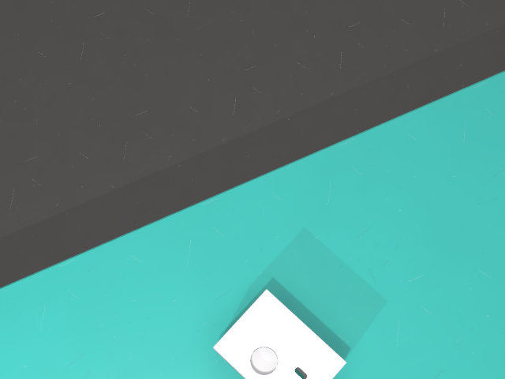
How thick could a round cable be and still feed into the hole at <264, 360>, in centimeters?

3.0

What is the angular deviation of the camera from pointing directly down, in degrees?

15

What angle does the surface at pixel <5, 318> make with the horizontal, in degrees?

0

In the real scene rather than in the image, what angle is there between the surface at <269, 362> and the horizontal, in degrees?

0

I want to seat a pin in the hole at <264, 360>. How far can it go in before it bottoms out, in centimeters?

1.0

